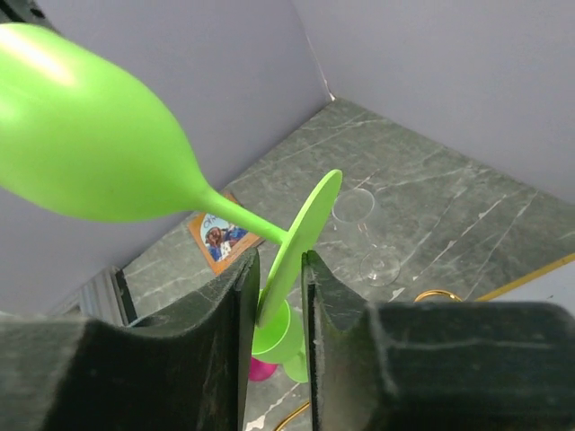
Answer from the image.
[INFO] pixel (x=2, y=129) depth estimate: 0.14 meters
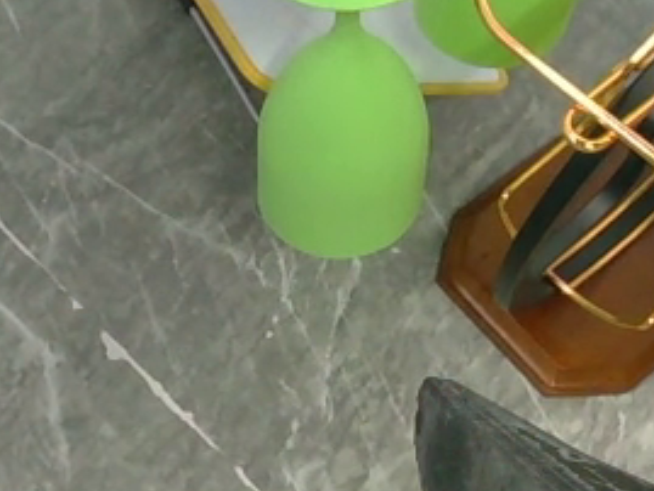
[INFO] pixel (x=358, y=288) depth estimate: 0.58 meters
